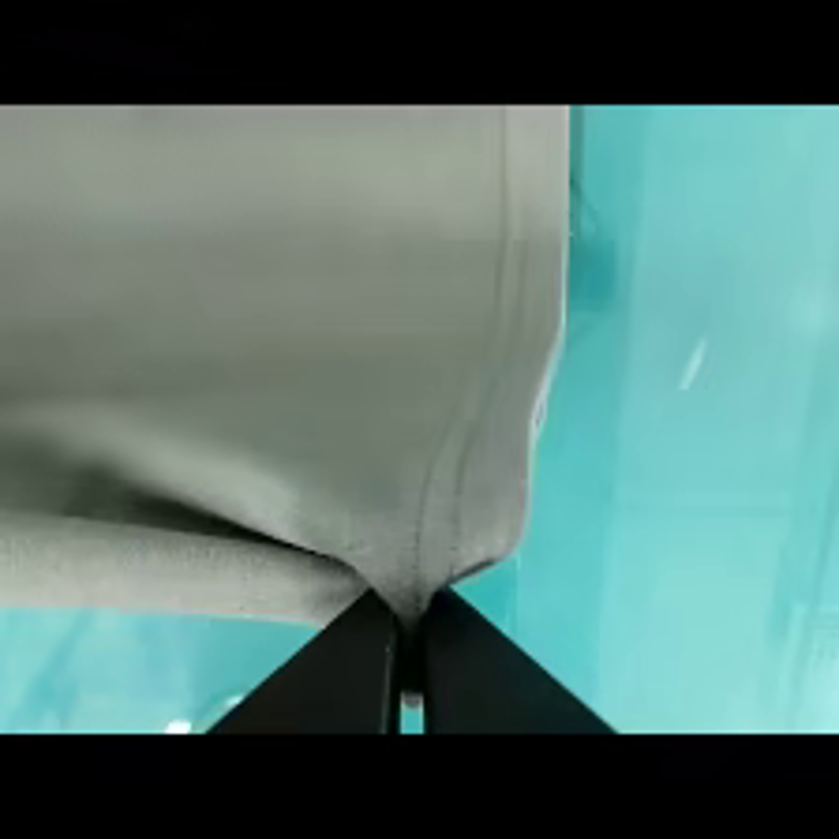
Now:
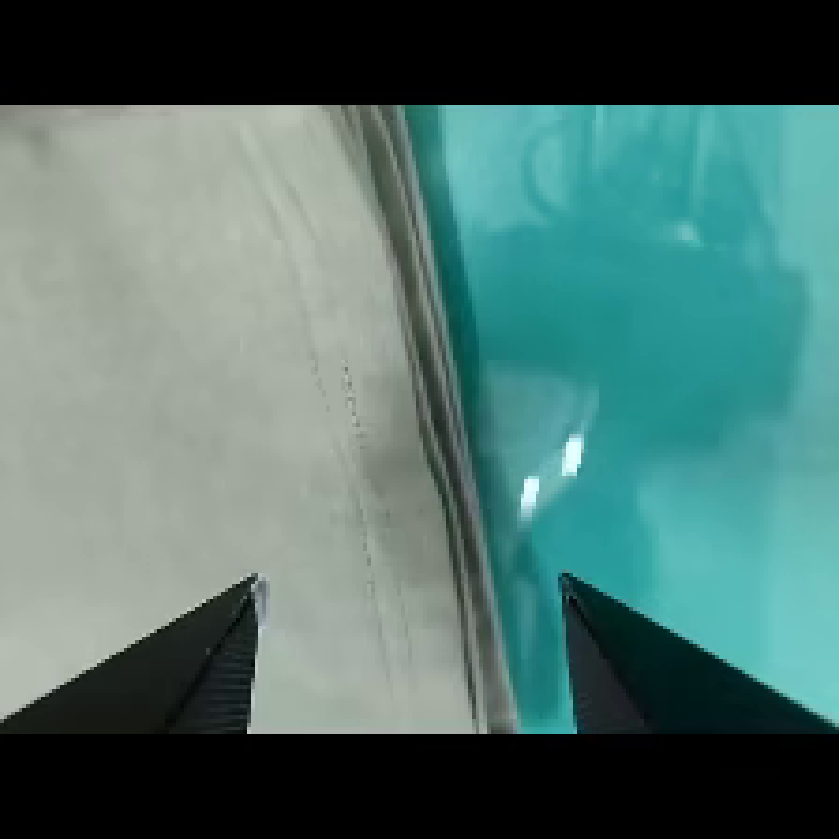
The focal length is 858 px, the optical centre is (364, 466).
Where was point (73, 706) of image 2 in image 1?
on the gripper
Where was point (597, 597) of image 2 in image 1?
on the gripper
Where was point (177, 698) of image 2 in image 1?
on the gripper
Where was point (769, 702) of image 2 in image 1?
on the gripper
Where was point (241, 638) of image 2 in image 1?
on the gripper
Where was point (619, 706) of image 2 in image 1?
on the gripper
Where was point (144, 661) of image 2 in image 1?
on the gripper
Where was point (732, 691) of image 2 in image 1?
on the gripper
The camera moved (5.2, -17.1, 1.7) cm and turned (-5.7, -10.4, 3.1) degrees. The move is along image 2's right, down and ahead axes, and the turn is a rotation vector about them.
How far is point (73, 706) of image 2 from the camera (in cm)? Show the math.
Same point in image 1: it moves with the camera, so can't triangulate
Depth by eye ≈ 11.4 cm
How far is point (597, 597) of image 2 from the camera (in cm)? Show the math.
Same point in image 1: it moves with the camera, so can't triangulate
Depth by eye ≈ 15.3 cm
